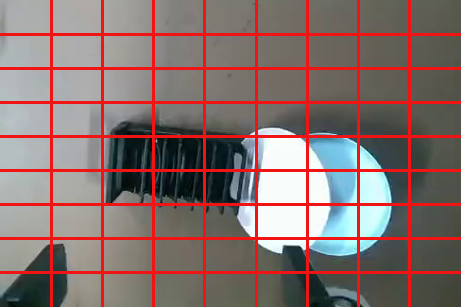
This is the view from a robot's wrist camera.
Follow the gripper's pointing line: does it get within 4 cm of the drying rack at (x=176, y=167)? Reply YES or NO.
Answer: NO
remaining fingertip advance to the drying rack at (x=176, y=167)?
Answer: 43.3 cm
